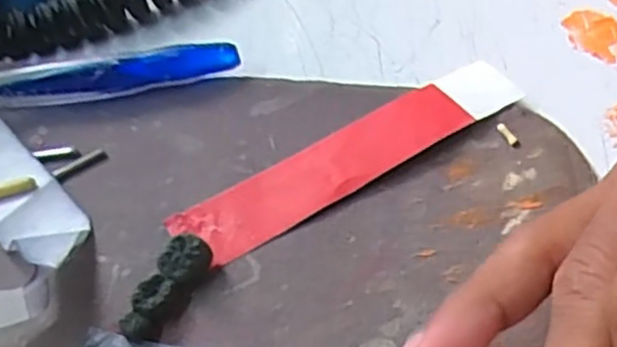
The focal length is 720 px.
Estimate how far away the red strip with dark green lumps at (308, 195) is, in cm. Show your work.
Endpoints: (119, 330), (504, 75)
Actual span: about 12.0 cm
Apparent span = sqrt((504 - 119)^2 + (330 - 75)^2) = 462 px
Depth = focal length * actual span / apparent span = 720 * 12.0 / 462 = 18.7 cm
